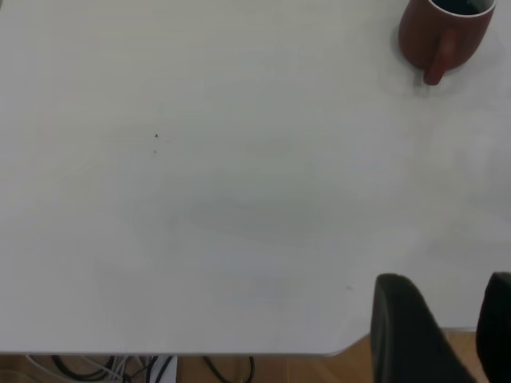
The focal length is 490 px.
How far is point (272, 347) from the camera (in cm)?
44.2
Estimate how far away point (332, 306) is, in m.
0.46
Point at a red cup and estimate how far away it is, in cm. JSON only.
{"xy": [443, 31], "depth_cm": 52.1}
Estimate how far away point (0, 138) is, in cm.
52.7
